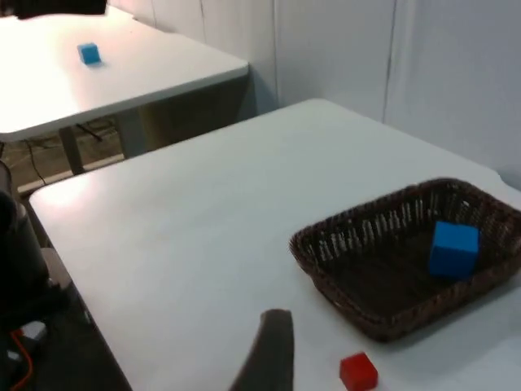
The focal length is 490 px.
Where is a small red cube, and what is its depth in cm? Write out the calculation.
Location: (359, 371)
Endpoints: (339, 371), (377, 371)
Size in the image = 377 - 339 = 38 px
True size ≈ 3.8 cm
Distance from the camera = focal length * true size / size in the image = 490 * 3.8 / 38 = 49.0 cm
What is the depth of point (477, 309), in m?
0.610
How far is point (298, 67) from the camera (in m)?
1.227
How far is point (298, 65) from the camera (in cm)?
122.5
